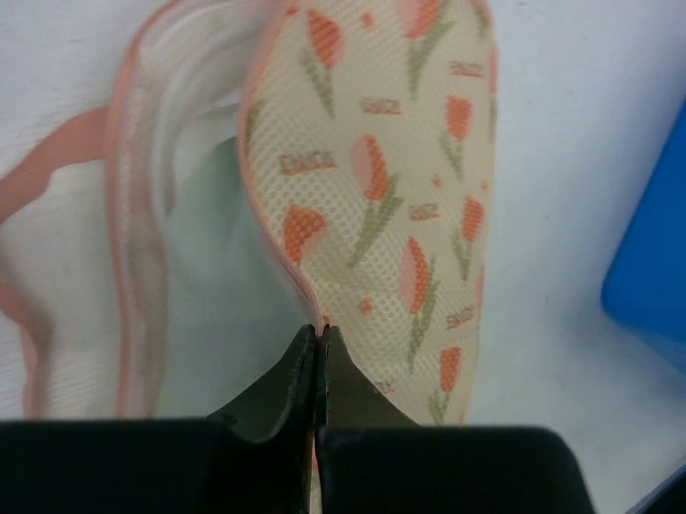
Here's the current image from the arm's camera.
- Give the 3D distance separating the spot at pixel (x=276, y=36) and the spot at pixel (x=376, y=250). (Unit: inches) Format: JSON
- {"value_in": 3.6}
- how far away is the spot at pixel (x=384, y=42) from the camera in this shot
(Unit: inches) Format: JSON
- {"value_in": 7.2}
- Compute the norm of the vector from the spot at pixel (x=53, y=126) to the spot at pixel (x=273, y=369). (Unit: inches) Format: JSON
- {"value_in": 6.0}
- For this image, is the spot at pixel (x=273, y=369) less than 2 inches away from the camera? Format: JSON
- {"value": false}
